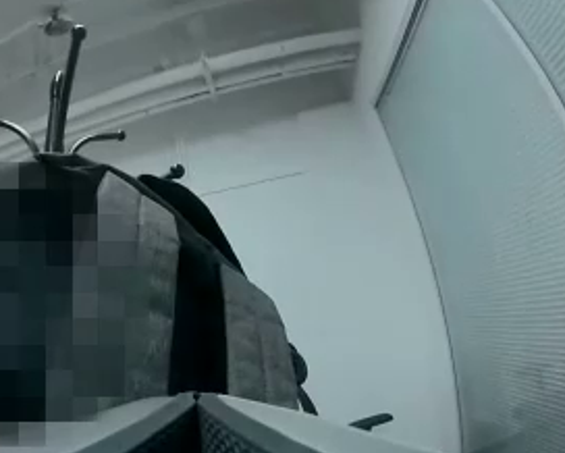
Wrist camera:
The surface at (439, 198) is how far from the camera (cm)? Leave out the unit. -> 155.2
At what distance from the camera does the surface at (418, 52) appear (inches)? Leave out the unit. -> 54.3
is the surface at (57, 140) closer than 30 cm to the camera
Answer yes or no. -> No.
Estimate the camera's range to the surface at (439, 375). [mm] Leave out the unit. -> 1629
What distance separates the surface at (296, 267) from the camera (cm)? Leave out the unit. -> 191.1
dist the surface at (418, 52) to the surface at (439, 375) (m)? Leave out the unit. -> 1.612
